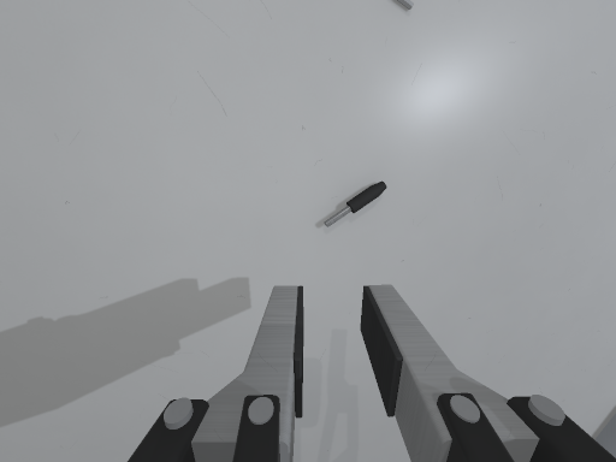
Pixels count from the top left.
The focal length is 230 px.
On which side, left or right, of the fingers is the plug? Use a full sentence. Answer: The side of the gripper that the plug is on is the right.
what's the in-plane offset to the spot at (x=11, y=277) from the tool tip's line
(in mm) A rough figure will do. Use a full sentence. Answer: For a straight-on approach to the spot at (x=11, y=277), shift the end effector 155 millimetres to the left and 1 millimetre up.
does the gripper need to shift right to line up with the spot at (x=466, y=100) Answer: Yes
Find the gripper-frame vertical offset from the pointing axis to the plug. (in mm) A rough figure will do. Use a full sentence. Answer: The gripper-frame vertical offset from the gripper line to the plug comes out to 32 millimetres up.
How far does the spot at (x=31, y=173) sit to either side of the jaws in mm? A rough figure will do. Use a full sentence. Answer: I need to move sideways to line up with the spot at (x=31, y=173), and the move is 132 millimetres to the left.
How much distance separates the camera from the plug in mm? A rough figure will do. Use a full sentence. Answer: The plug is at a depth of 133 millimetres.
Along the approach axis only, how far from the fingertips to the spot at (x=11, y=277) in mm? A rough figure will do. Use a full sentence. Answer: Projected onto the approach axis, the distance from the fingertips to the spot at (x=11, y=277) comes to 23 millimetres.
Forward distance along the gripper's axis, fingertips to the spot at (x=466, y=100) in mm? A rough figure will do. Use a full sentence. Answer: The gripper's remaining advance to be level with the spot at (x=466, y=100) is 76 millimetres.
